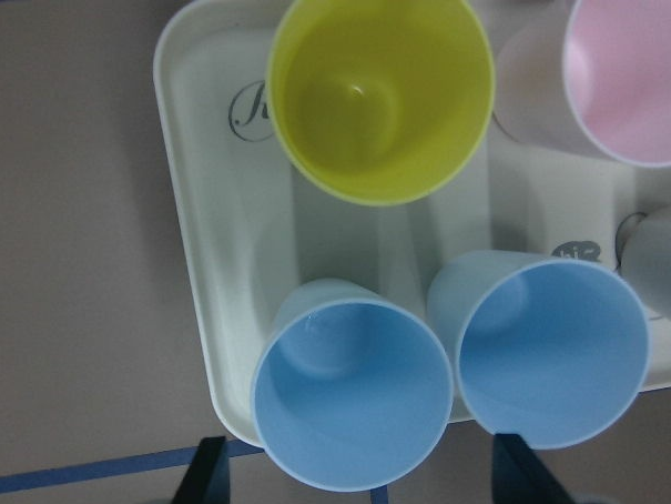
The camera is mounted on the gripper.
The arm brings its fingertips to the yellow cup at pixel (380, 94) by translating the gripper 2 cm right, 13 cm up and 10 cm forward.
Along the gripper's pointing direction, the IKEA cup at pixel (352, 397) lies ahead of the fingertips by 9 cm.
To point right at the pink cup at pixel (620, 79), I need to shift 13 cm right and 14 cm up.
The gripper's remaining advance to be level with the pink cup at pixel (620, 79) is 9 cm.
